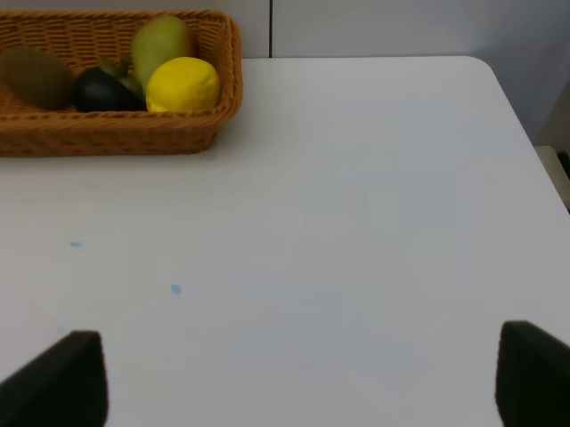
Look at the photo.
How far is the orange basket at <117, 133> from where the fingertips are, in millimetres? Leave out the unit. 425
